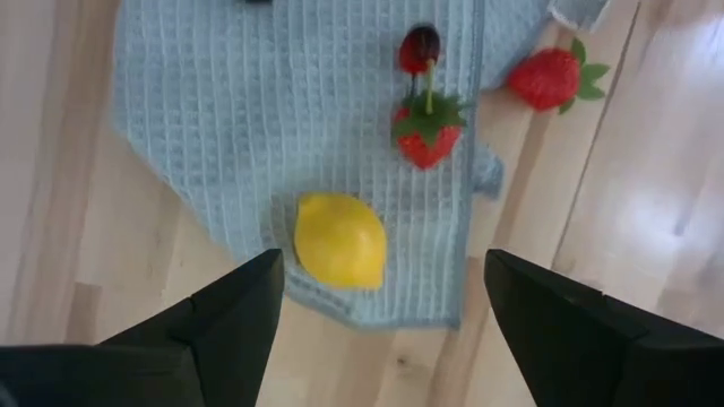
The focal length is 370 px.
### Would pulling the red berry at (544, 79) to the right bring it closer to the centre of the photo?
no

### To pass between the red berry and the yellow lemon without going around either, which side of the red berry should the fingers skim past, left or right?
left

### A curtain is raised over the photo from its bottom edge. Which of the red berry or the yellow lemon gets covered first?
the yellow lemon

